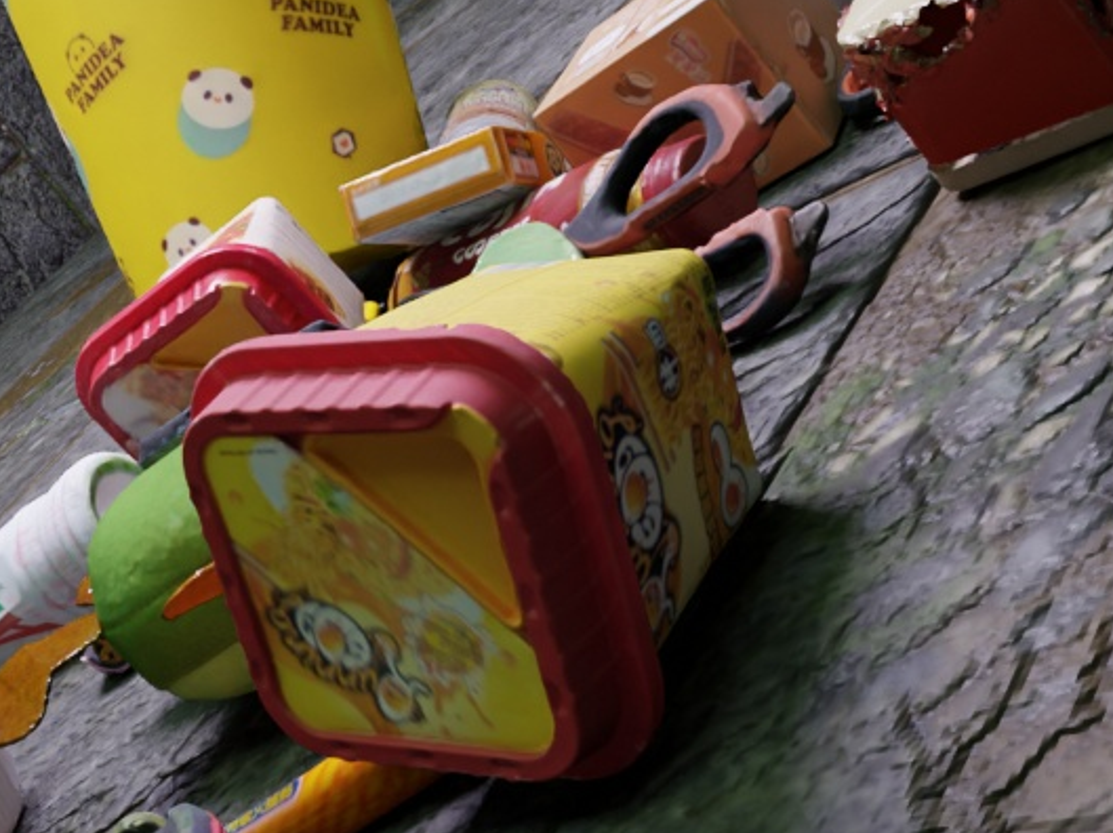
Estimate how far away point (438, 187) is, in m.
0.818
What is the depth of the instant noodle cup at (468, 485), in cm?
49.2
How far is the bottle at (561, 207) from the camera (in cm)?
75.8
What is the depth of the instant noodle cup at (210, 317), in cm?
87.9
